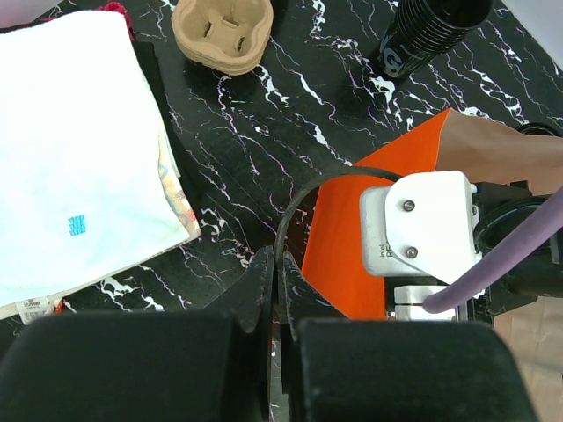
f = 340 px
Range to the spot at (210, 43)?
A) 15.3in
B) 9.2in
A) 15.3in

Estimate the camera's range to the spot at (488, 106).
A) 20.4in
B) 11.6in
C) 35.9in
A) 20.4in

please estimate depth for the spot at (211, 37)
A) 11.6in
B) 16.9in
B) 16.9in

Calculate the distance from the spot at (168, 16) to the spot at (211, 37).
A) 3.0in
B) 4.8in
A) 3.0in

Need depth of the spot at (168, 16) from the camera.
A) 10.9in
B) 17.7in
B) 17.7in

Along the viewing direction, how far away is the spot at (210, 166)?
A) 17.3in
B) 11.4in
A) 17.3in

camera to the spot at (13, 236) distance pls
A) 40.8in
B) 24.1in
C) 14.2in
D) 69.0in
C) 14.2in

